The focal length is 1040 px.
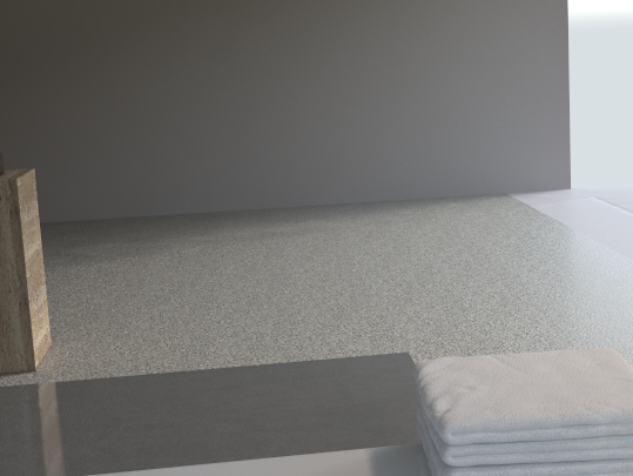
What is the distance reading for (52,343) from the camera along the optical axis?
4.18 meters

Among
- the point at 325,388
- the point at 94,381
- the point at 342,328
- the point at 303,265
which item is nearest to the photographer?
the point at 325,388

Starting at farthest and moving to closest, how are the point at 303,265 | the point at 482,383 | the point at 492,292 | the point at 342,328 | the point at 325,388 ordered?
the point at 303,265 > the point at 492,292 > the point at 342,328 > the point at 325,388 > the point at 482,383

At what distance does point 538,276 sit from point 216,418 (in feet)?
6.94

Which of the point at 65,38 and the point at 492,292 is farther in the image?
the point at 65,38

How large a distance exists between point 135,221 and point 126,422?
3.95 m

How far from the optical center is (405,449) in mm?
1570

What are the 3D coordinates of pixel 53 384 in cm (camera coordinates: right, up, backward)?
(-90, -50, -366)

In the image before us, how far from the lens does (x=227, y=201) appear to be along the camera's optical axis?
7309 millimetres

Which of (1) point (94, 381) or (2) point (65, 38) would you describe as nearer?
(1) point (94, 381)

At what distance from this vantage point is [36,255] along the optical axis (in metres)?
3.97

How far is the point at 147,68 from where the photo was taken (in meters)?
7.11

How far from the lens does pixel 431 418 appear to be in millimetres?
1367

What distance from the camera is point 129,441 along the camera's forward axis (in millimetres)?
3086

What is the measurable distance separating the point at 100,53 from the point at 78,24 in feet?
0.78

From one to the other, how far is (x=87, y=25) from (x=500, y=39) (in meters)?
2.83

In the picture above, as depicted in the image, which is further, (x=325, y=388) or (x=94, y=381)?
(x=94, y=381)

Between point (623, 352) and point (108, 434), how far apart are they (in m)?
1.76

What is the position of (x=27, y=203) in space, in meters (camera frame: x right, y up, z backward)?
(-1.04, 0.12, -3.86)

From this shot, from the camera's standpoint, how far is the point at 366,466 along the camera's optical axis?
1.52 meters

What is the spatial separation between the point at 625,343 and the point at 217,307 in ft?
5.86

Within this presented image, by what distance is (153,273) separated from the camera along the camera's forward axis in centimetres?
539

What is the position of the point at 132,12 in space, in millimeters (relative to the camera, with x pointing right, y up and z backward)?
(-1232, 1512, -7036)
